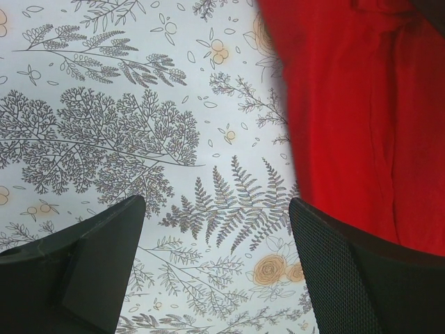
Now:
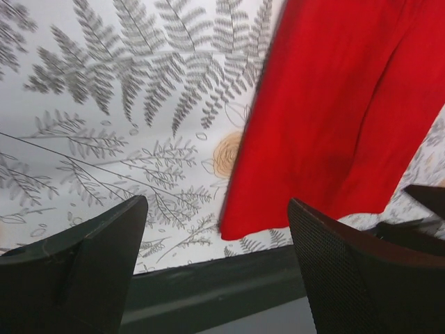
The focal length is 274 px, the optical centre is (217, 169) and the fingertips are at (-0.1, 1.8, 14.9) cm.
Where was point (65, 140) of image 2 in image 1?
[169, 252]
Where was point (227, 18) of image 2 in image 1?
[273, 190]
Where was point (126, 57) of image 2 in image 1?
[214, 209]
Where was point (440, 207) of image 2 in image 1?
out of view
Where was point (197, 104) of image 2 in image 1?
[249, 236]
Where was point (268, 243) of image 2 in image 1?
out of view
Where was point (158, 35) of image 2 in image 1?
[234, 198]
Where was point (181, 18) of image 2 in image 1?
[248, 190]
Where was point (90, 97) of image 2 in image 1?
[189, 229]
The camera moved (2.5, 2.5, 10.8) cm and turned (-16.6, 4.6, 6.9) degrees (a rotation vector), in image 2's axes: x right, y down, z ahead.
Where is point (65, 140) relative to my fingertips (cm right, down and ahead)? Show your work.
Match in image 1: (169, 252)
Lens distortion: small
Without the rotation = (169, 252) rotated by (16.6, -4.6, -6.9) degrees = (154, 177)
Shift in x = 154 - 65 = 89 px
Pixels from centre = 154 - 217 = -63 px
Depth = (focal length * move right - pixels from centre * move ahead) / shift = (274 * 2.5 - (-63) * 10.8) / 89 = (685 - (-680.4)) / 89 = 1365.4 / 89 = 15.3 cm
Right of the camera = (x - centre x) * depth / focal length = (65 - 217) * 15.3 / 274 = -8.5 cm
Down from the camera = (y - centre y) * depth / focal length = (140 - 169) * 15.3 / 274 = -1.6 cm
From the fingertips = (right, down, depth) - fingertips = (-8.5, -1.6, 15.3) - (-0.1, 1.8, 14.9) = (-8.4, -3.4, 0.4) cm
Between the fingers? no
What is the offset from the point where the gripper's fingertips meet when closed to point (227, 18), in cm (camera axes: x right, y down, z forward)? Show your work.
Match in image 1: (273, 190)
Lens distortion: small
Without the rotation = (273, 190) rotated by (16.6, -4.6, -6.9) degrees = (249, 104)
Shift in y = 104 - 18 = 86 px
Pixels from centre = 104 - 169 = -65 px
Depth = (focal length * move down - pixels from centre * move ahead) / shift = (274 * 2.5 - (-65) * 10.8) / 86 = (685 - (-702)) / 86 = 1387 / 86 = 16.1 cm
Right of the camera = (x - centre x) * depth / focal length = (227 - 217) * 16.1 / 274 = 0.6 cm
Down from the camera = (y - centre y) * depth / focal length = (18 - 169) * 16.1 / 274 = -8.9 cm
From the fingertips = (right, down, depth) - fingertips = (0.6, -8.9, 16.1) - (-0.1, 1.8, 14.9) = (0.7, -10.7, 1.2) cm
Between the fingers? no
